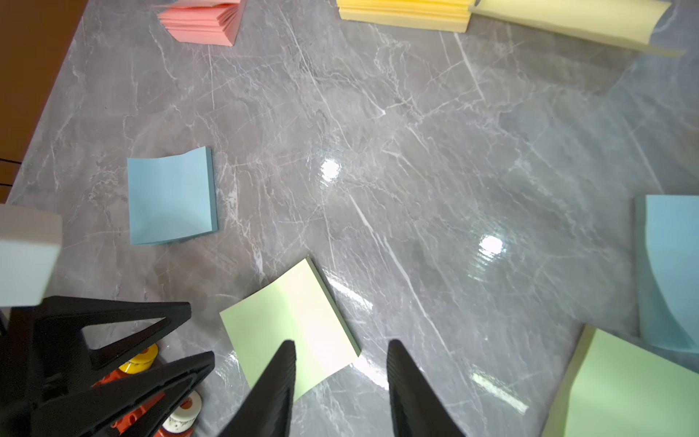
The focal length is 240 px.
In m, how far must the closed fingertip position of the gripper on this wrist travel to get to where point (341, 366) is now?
0.10

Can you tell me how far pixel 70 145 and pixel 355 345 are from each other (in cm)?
40.8

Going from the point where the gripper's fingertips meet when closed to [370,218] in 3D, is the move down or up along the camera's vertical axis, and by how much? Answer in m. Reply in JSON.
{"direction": "up", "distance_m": 0.047}

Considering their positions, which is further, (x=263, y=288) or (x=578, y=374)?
(x=263, y=288)

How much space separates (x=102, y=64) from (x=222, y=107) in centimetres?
20.3

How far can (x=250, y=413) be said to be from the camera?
0.06 meters

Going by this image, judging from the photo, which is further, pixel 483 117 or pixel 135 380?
pixel 483 117

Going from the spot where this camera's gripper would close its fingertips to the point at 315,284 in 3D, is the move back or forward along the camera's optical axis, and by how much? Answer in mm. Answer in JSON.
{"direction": "forward", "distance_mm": 91}

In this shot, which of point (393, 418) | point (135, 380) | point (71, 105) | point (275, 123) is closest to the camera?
point (393, 418)

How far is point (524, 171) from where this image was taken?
0.16m

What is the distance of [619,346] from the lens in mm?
133

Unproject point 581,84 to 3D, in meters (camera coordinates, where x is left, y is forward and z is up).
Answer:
(-0.155, 0.158, 0.078)

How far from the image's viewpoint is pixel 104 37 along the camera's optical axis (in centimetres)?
30.6

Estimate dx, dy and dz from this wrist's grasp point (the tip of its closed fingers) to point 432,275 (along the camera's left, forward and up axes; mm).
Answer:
(-63, 77, 10)

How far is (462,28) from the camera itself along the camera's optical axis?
17.8 centimetres

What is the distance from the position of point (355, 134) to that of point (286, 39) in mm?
113

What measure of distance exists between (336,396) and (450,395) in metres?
0.08

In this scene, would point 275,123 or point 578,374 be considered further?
point 275,123

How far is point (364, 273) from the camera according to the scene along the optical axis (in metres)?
0.19

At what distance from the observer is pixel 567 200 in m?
0.15

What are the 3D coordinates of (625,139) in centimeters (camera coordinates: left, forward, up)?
(-17.3, 14.9, 4.2)

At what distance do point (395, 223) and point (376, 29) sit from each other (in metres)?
0.15

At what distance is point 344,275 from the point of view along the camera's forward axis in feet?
0.62

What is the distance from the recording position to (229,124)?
236 mm

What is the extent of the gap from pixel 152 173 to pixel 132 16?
0.21 m

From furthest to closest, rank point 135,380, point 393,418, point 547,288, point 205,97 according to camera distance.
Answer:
point 205,97
point 547,288
point 135,380
point 393,418

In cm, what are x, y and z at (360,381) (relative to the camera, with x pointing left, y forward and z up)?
(-1.4, 17.9, -11.5)
